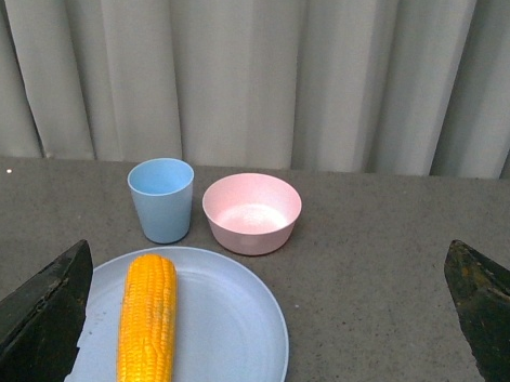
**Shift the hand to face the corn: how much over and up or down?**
Getting the TCP in line with the corn takes 0.076 meters left and 0.242 meters down.

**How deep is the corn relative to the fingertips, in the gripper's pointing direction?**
To be level with the corn, the gripper must still advance 0.184 meters.

